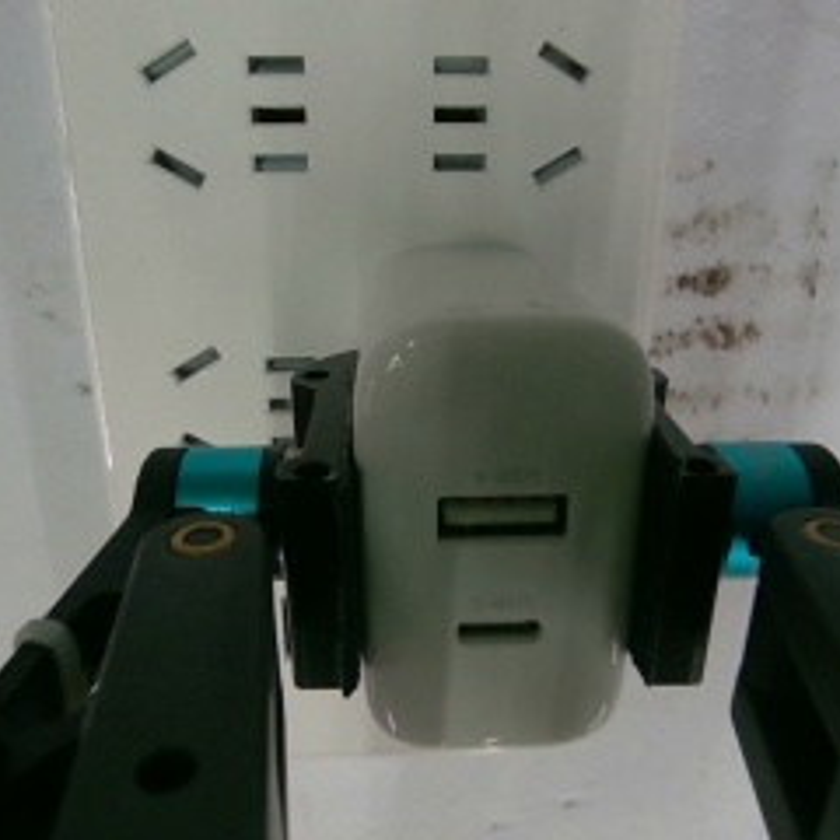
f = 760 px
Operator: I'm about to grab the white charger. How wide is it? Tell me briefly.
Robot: 3.0 cm or so.
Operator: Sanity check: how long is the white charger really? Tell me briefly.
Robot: close to 6.7 cm
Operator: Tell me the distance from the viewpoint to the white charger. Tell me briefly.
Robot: 7.8 cm or so.
